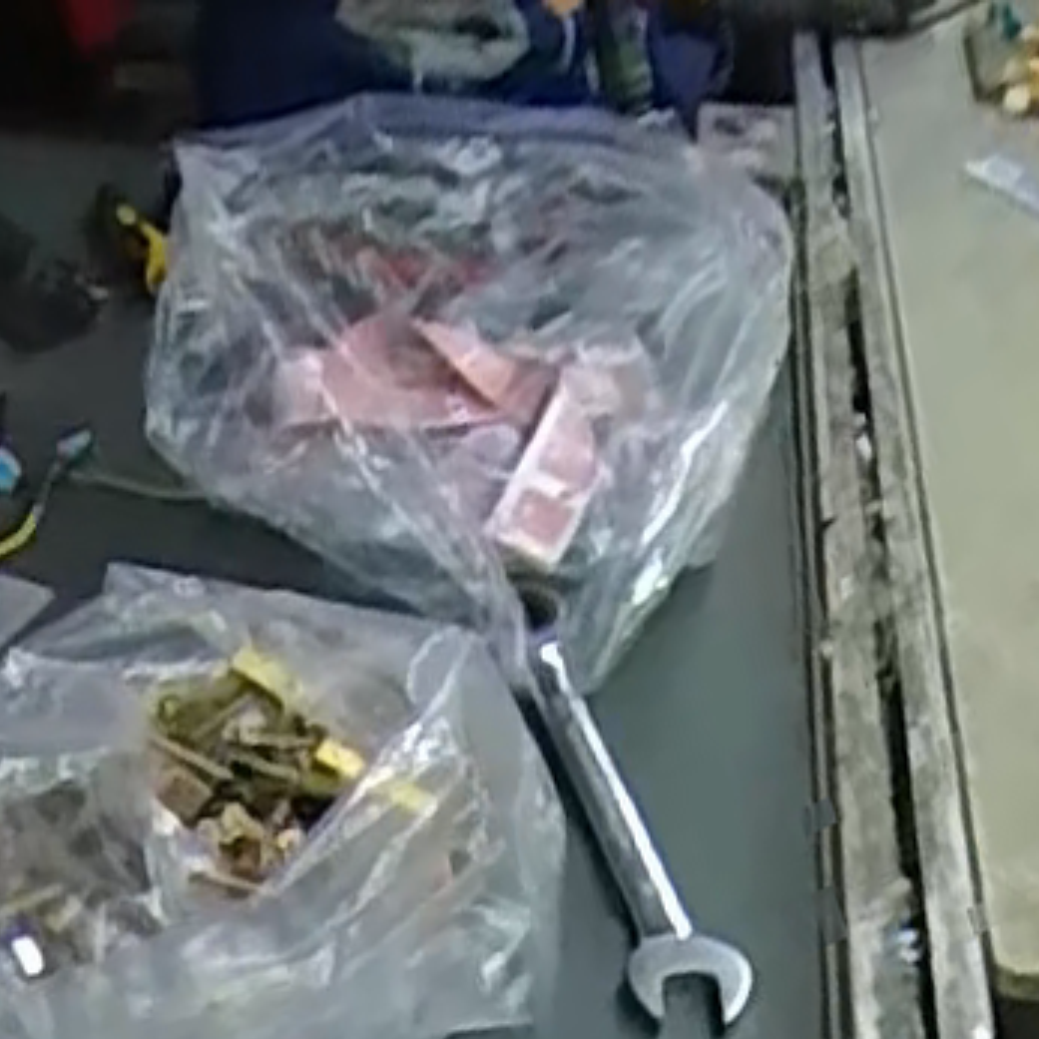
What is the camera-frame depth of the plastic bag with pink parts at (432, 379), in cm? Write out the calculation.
Edge pixels: (144, 367), (782, 367)
Actual size across the line of sight ≈ 21.9 cm
Size in the image = 782 - 144 = 638 px
Focal length ≈ 1970 px
Distance from the camera = focal length × actual size / size in the image = 1970 × 21.9 / 638 = 67.6 cm
